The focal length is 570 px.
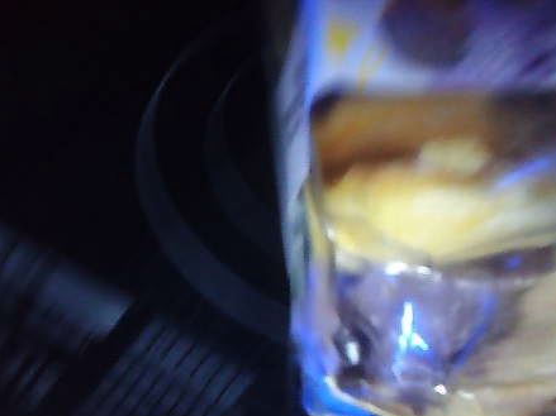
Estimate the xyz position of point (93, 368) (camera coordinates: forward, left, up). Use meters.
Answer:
(0.136, 0.042, -0.037)

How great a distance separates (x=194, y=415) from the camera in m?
0.13

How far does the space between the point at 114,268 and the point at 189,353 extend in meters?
0.03

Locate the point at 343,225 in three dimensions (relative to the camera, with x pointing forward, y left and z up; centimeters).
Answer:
(10.8, -1.2, -0.3)

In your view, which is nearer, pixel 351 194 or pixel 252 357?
pixel 351 194

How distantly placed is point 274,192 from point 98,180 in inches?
1.97

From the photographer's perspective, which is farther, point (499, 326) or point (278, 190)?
point (278, 190)

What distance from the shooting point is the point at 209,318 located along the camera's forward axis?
14.5 cm

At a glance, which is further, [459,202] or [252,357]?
[252,357]

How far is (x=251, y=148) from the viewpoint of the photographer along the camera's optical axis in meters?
0.18

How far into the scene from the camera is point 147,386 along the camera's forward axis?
0.14 metres

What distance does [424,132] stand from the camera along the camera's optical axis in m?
0.11

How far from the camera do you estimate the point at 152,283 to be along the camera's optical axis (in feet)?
0.49

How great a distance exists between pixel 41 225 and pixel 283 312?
0.07 meters

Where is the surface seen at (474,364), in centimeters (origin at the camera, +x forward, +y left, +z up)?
(10.6, -3.6, -2.9)

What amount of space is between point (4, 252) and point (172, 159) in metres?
0.05

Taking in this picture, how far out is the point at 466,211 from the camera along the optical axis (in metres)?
0.11

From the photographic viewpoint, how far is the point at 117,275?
150mm

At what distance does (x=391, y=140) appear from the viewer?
0.357 feet

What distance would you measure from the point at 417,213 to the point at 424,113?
20mm
